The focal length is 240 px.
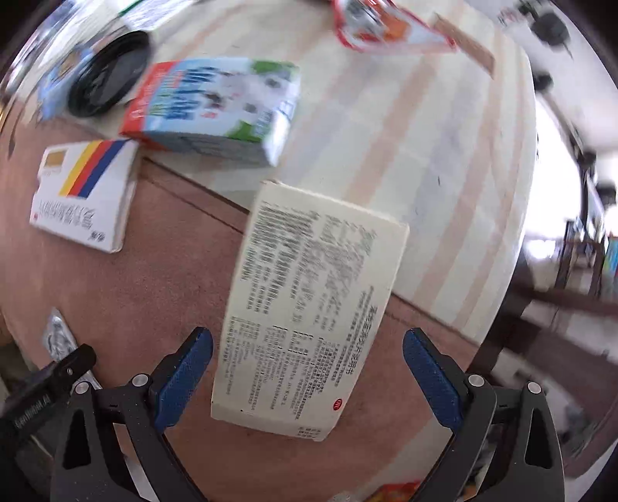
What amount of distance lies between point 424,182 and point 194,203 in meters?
0.201

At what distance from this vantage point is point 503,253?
19.0 cm

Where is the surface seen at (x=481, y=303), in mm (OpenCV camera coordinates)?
(177, 43, 194)

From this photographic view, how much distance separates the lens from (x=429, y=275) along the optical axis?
0.191 meters

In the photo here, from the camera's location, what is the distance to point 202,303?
194mm

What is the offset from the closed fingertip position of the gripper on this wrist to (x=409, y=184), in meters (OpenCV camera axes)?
(0.086, -0.102, 0.054)

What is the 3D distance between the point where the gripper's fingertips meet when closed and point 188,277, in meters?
0.124

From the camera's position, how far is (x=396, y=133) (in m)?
0.179

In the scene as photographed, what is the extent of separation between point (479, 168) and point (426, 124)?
7.2cm

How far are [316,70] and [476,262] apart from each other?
0.782 feet

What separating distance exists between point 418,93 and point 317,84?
10.2 centimetres

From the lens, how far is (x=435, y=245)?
188mm

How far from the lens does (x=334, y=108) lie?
175 mm

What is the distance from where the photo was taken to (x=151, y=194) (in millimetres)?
183

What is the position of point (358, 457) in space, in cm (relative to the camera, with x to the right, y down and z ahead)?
(6.1, 23.6, 21.0)

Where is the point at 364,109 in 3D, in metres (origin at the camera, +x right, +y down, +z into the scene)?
(0.050, -0.134, 0.176)

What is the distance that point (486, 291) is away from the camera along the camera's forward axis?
0.193 meters

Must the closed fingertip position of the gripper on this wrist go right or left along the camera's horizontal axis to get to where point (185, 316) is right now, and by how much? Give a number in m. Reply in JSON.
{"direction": "left", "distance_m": 0.113}

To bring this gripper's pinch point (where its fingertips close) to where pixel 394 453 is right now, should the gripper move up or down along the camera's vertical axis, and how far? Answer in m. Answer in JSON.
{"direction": "down", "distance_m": 0.208}

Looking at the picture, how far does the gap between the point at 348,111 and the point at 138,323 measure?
28.3 cm

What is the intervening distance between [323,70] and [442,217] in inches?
6.96

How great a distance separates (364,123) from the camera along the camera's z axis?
177 millimetres
